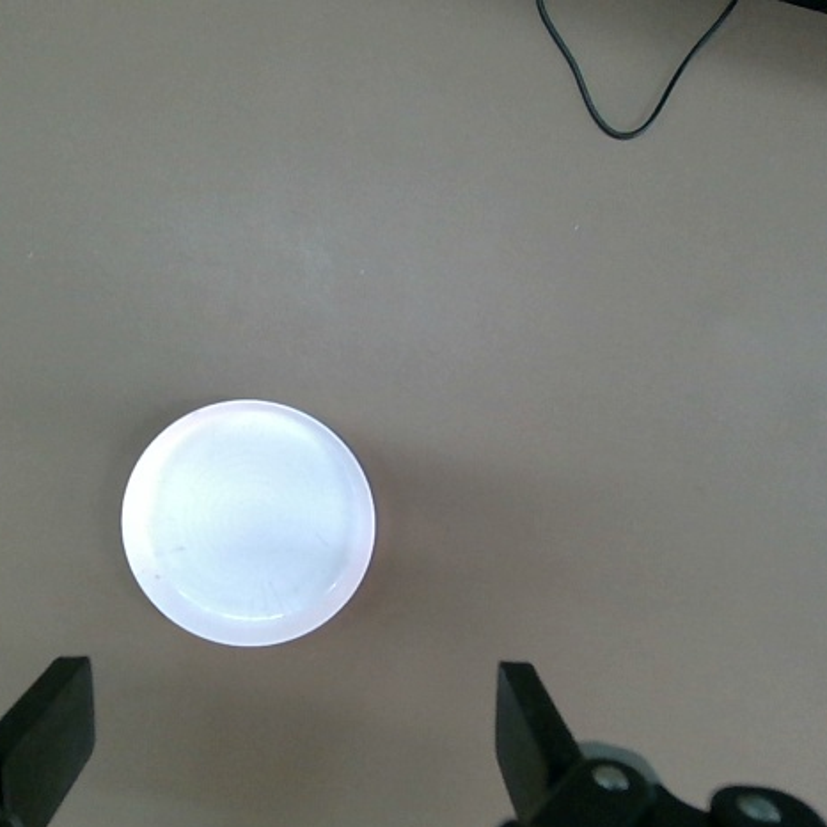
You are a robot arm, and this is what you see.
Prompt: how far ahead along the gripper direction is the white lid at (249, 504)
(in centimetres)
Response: Along the tool axis, the white lid at (249, 504) sits beyond the tool tip by 34.8 centimetres.

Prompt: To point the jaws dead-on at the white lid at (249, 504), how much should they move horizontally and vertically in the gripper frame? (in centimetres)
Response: To center the white lid at (249, 504) on the tool axis, the gripper moves 5.9 centimetres left and 3.7 centimetres down.

